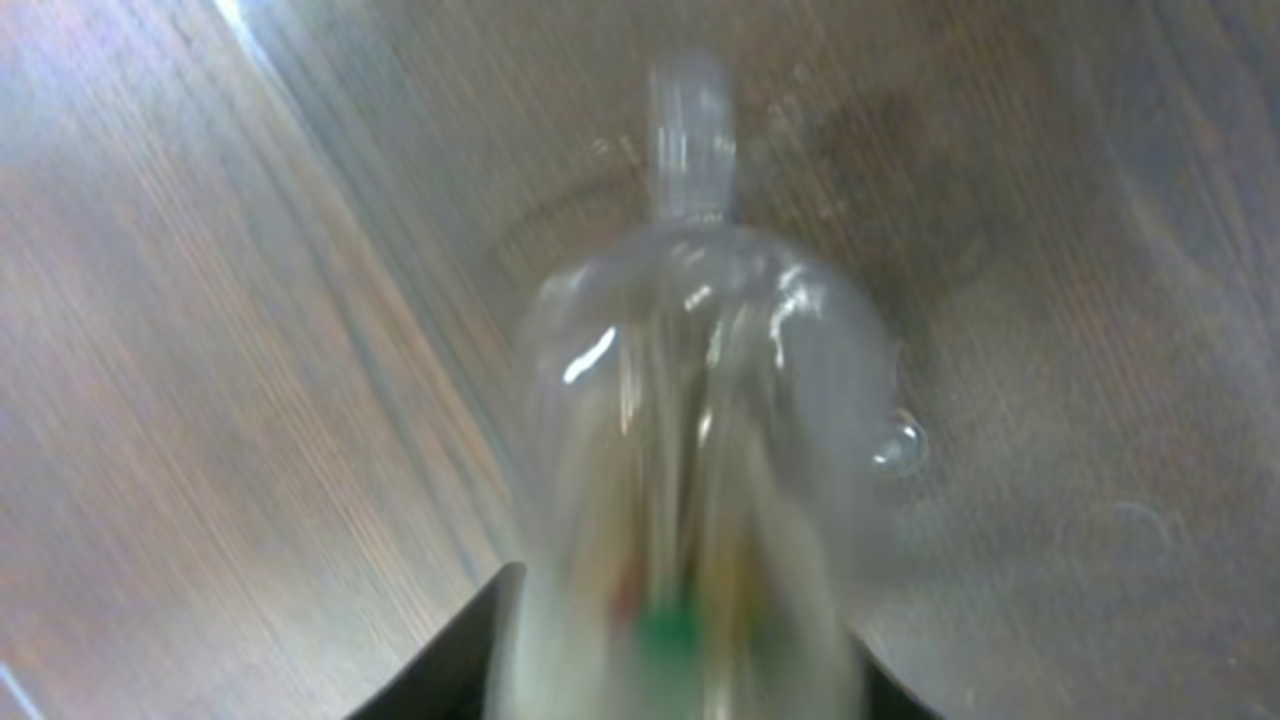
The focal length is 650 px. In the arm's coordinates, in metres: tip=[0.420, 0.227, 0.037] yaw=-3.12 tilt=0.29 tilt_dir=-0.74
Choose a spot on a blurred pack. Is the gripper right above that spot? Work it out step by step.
Blurred pack: pixel (691, 441)
Where the gripper would land: (675, 483)
Offset right in the image ≈ 0.003 m
Offset up in the image ≈ 0.010 m
Image right, in the arm's axes = (cos(yaw), sin(yaw)) = (cos(-3.12), sin(-3.12)) = (-1.000, -0.022)
Image up, in the arm's axes = (-sin(yaw), cos(yaw)) = (0.022, -1.000)
Move = offset right × image right + offset up × image up = 0.003 × (-1.000, -0.022) + 0.010 × (0.022, -1.000) = (-0.003, -0.010) m
New position = tip + move = (0.420, 0.227) + (-0.003, -0.010) = (0.417, 0.217) m
Distance to move = √((-0.003)² + (-0.010)²) = 0.010 m
Lined up (within 0.02 m)? 0.010 < 0.02, so yes
